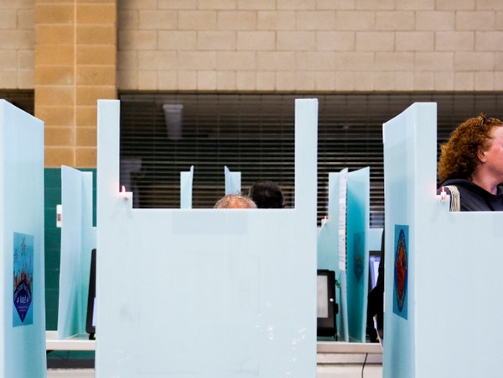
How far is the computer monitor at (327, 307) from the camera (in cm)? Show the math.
Edge pixels: (327, 269), (327, 337)
True size ≈ 27.9 cm
Apparent size = 337 - 269 = 68 px
Focal length ≈ 850 px
Distance from the camera = focal length × true size / apparent size = 850 × 27.9 / 68 = 348.8 cm
